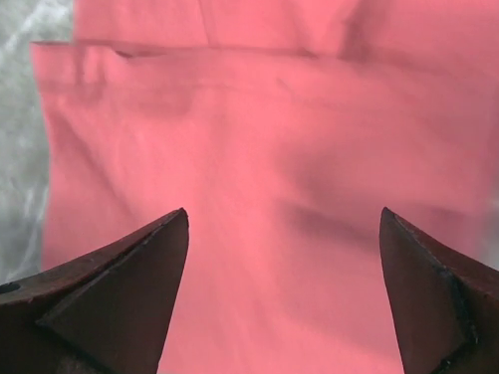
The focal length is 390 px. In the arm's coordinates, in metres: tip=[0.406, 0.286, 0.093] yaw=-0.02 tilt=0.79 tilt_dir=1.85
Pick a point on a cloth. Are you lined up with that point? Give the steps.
Cloth: at (282, 87)
Going straight down, the gripper lands at: (324, 189)
Error right in the picture ≈ -0.023 m
Error up in the picture ≈ 0.056 m
Picture right, in the arm's axes = (cos(yaw), sin(yaw)) = (cos(-0.02), sin(-0.02)) = (1.000, -0.020)
Picture up, in the arm's axes = (-sin(yaw), cos(yaw)) = (0.020, 1.000)
Move = error right × picture right + error up × picture up = -0.023 × (1.000, -0.020) + 0.056 × (0.020, 1.000) = (-0.022, 0.056) m
Goal = tip + move = (0.406, 0.286) + (-0.022, 0.056) = (0.384, 0.342) m
Distance to move = √((-0.022)² + 0.056²) = 0.060 m
Lined up (within 0.02 m)? 0.060 ≥ 0.02, so no
